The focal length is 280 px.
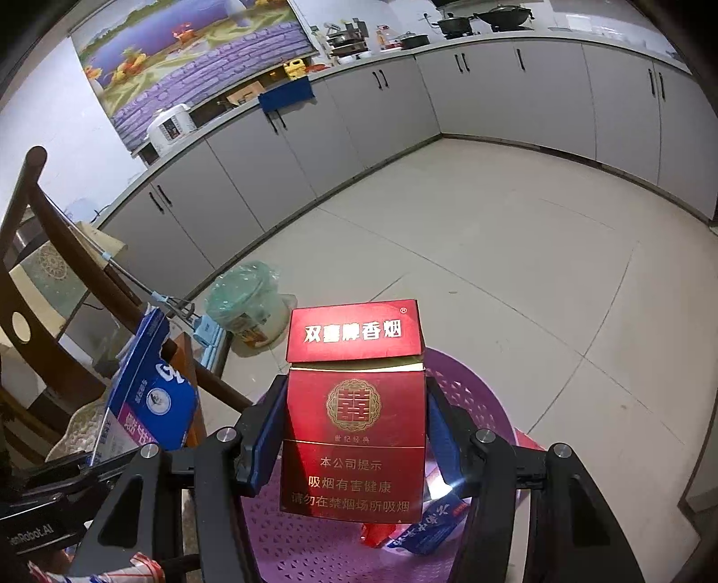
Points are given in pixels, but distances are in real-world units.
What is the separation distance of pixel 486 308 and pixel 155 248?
1.56m

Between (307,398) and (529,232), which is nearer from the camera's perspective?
(307,398)

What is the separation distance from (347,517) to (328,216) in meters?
1.47

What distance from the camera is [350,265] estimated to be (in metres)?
1.06

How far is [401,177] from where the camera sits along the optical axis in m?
1.47

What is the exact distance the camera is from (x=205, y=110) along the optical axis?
1313 mm

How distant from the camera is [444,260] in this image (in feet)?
2.90

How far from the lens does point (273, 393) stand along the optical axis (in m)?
0.10

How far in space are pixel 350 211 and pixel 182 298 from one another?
109.9 centimetres

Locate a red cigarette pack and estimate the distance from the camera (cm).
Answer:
(355, 449), 9.3 cm

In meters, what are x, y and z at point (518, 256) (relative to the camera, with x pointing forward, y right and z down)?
(0.768, 0.533, -0.173)

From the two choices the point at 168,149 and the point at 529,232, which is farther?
the point at 168,149

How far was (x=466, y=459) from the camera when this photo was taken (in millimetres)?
66

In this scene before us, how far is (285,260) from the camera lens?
128.7cm

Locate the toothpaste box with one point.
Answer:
[148,404]

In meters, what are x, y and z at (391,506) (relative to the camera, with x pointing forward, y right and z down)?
(0.082, 0.014, 0.072)

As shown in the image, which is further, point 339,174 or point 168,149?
point 339,174

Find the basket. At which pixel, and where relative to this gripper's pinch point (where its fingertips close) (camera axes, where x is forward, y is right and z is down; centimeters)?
(471, 395), offset (5.8, 8.8, 2.8)

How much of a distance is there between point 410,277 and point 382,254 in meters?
0.20

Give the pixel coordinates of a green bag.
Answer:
(247, 296)

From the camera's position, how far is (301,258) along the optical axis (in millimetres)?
1239
